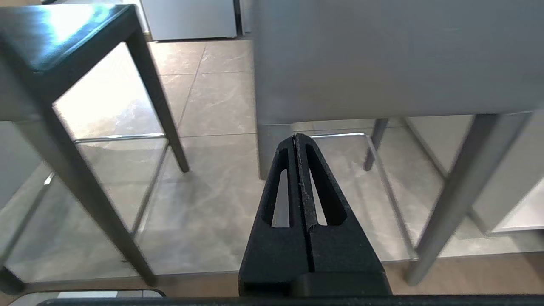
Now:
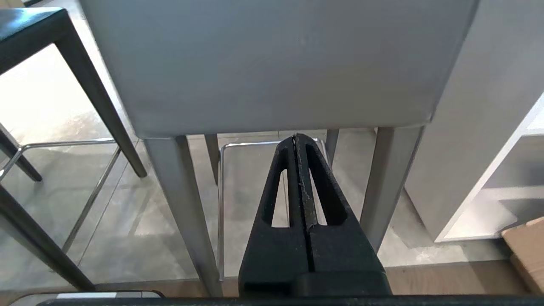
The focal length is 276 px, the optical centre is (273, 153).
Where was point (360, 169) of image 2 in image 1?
[399, 163]
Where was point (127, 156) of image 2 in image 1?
[174, 150]
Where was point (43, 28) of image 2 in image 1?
[120, 24]
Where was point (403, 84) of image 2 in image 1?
[527, 71]
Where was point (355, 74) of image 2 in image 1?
[484, 62]
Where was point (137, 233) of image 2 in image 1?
[189, 226]
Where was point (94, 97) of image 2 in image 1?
[152, 92]
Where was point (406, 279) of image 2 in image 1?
[460, 269]
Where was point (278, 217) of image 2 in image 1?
hidden
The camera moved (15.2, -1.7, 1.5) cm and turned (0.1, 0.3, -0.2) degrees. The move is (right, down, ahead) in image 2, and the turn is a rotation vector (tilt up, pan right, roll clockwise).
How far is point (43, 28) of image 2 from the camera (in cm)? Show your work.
Same point in image 1: (120, 24)
Lens distortion: small
Corrected for the turn = (120, 24) rotated by (-0.1, -0.3, 0.2) degrees = (119, 24)
Shift in x = 119 − 43 = 76 px
Pixels from centre = 119 − 273 = -154 px
Depth = (focal length × move right − pixels from centre × move ahead) / shift = (276 × 15.2 − (-154) × 1.5) / 76 = (4195.2 − (-231)) / 76 = 4426.2 / 76 = 58.2 cm
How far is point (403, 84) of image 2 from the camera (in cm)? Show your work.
Same point in image 1: (527, 71)
Lens distortion: small
Corrected for the turn = (527, 71) rotated by (-0.1, -0.3, 0.2) degrees = (524, 73)
Shift in x = 524 − 403 = 121 px
Pixels from centre = 524 − 273 = 251 px
Depth = (focal length × move right − pixels from centre × move ahead) / shift = (276 × 15.2 − 251 × 1.5) / 121 = (4195.2 − 376.5) / 121 = 3818.7 / 121 = 31.6 cm
